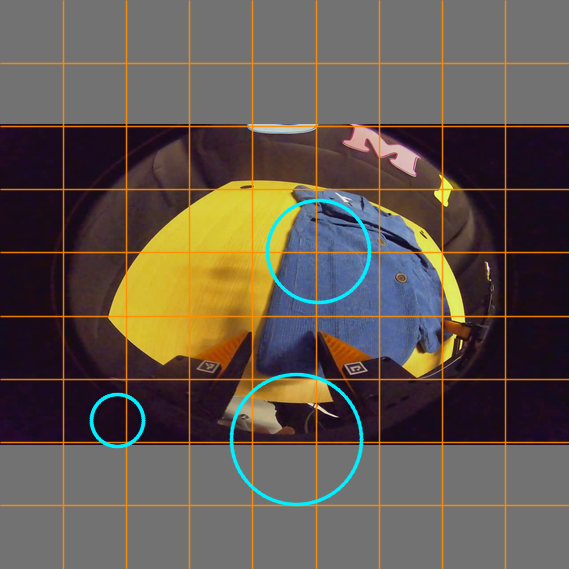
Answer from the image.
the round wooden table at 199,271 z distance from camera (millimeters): 197
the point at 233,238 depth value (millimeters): 238
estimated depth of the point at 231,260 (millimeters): 208
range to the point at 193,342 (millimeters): 142
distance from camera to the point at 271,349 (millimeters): 136
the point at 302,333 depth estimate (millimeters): 149
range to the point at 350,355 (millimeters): 91
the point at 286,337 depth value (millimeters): 144
